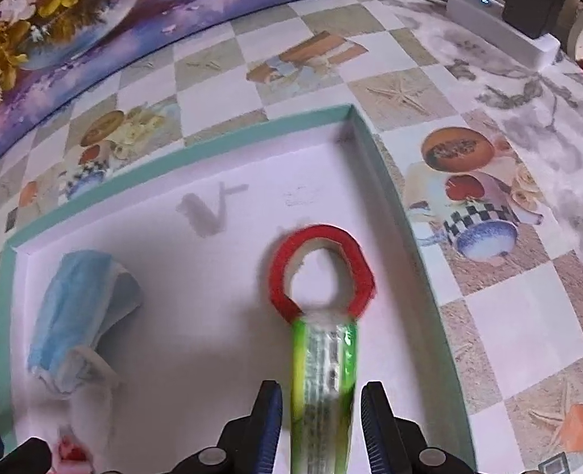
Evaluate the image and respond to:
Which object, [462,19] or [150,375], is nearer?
[150,375]

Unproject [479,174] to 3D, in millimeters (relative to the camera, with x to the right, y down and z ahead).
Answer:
(120, -45, 201)

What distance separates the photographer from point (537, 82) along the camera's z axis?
234 mm

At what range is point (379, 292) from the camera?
0.178 m

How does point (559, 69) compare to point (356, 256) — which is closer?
point (356, 256)

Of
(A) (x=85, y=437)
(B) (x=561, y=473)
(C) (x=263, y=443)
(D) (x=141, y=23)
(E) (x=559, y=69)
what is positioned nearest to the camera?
(C) (x=263, y=443)

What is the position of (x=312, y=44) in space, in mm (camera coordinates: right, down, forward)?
(16, -177, 285)

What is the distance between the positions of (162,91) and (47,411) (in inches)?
11.25

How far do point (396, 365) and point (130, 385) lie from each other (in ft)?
0.506

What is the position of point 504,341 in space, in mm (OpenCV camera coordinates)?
(115, 52, 156)

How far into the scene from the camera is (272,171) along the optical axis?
0.736 feet

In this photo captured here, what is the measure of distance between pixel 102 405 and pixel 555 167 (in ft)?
1.137

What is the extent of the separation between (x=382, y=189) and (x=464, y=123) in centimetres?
9.8

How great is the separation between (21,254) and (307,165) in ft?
0.816

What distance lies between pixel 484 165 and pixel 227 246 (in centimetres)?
17.4

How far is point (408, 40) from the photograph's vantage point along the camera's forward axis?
0.272 metres

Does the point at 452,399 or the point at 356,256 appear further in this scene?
the point at 356,256

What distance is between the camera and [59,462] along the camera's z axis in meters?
0.149

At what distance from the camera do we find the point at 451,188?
20.0 centimetres

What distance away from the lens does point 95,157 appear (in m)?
0.279

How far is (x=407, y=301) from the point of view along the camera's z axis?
0.557 feet

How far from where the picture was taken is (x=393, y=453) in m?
0.069

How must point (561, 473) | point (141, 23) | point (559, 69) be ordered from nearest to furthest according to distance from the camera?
point (561, 473) < point (559, 69) < point (141, 23)
